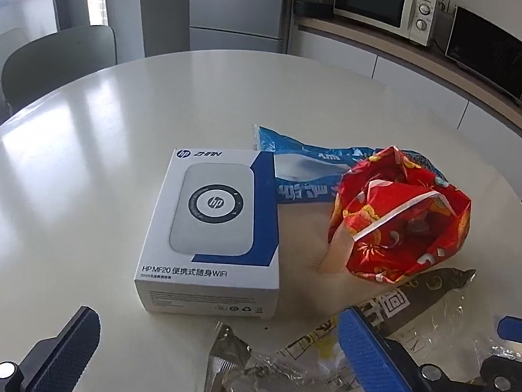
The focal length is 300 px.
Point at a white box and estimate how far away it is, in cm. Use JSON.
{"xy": [203, 205], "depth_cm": 17.9}
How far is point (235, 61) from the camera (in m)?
0.482
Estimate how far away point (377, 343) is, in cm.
7.7
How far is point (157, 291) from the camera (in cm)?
15.1
